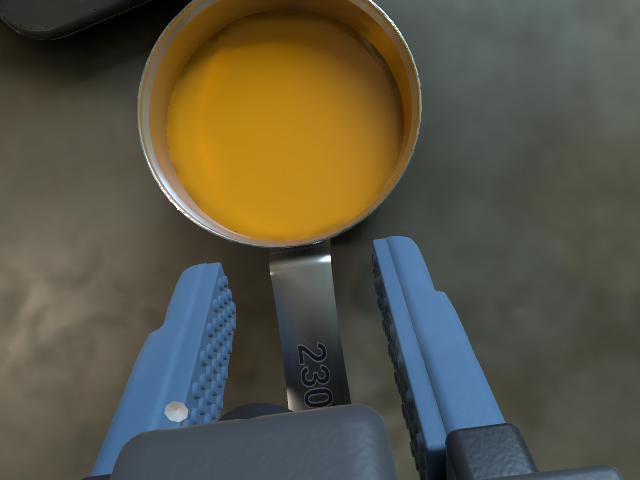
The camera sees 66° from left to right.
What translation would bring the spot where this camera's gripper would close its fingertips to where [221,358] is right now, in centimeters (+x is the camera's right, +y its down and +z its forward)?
(-1.7, 1.6, -1.9)

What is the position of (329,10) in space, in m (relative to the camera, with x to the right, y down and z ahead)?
(0.003, -0.071, 0.153)

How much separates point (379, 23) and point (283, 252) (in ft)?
0.232

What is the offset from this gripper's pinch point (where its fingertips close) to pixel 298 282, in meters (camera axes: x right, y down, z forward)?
(-0.001, 0.002, 0.008)

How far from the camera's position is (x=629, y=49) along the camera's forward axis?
18.7 cm

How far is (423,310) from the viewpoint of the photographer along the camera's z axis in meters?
0.095

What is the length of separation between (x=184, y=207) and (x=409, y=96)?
0.071 meters

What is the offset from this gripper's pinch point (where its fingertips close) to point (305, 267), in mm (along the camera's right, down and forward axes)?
(1, -3, 8)

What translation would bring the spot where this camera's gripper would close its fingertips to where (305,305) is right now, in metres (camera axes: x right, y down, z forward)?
(0.001, 0.008, 0.007)

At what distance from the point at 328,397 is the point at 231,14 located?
0.117 metres

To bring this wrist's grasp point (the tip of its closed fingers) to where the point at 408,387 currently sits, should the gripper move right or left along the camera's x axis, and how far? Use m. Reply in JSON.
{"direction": "right", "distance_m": 0.020}

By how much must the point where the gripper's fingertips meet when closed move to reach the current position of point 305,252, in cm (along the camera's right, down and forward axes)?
(0.1, -0.7, 1.1)

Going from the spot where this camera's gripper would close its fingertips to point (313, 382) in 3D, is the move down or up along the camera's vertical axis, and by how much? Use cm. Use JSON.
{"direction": "down", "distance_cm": 2.8}

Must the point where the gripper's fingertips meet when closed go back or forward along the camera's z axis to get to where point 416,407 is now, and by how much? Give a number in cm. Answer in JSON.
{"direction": "back", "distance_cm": 5.1}

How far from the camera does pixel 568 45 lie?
0.618ft

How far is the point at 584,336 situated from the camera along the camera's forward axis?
17.9 centimetres

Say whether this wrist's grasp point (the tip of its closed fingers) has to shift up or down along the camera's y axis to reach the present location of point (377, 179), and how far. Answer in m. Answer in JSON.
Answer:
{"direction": "up", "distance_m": 0.028}

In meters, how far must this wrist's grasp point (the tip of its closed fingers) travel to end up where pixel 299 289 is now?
0.008

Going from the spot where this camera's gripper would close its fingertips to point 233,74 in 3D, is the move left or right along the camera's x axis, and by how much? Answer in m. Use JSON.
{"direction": "left", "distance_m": 0.022}

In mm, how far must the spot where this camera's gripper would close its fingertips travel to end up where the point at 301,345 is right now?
19
